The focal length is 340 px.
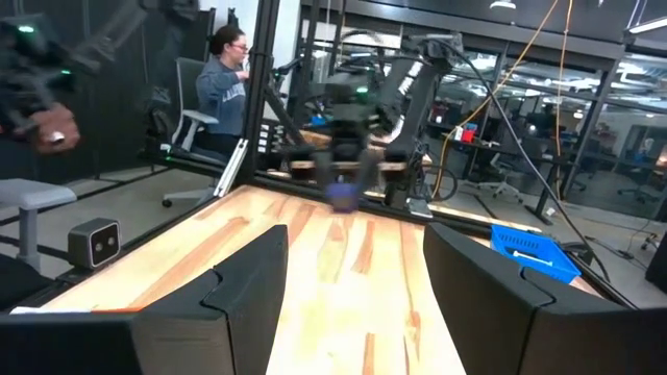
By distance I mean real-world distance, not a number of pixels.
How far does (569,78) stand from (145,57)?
182.63 inches

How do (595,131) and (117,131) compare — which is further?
(595,131)

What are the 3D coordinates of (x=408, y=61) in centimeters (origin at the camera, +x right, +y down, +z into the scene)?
(14.7, -23.7, 65.2)

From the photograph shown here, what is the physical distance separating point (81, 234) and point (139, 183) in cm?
279.4

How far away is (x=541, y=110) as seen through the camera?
4.153m

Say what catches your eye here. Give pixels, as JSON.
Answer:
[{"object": "person", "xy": [224, 88]}]

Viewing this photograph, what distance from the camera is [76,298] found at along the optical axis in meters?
0.349

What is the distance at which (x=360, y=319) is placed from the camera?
407mm

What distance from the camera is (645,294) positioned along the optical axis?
2.631 metres

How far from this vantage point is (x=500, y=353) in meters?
0.068

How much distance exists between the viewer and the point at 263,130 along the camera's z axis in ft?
2.722

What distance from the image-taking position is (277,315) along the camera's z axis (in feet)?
0.307

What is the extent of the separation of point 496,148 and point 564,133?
0.923 meters

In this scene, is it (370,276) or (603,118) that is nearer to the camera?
(370,276)

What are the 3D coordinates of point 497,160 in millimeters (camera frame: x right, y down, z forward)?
(2133, -308, 4336)

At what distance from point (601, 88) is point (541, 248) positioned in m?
4.593

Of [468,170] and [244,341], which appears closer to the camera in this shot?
[244,341]

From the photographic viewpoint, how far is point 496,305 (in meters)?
0.069
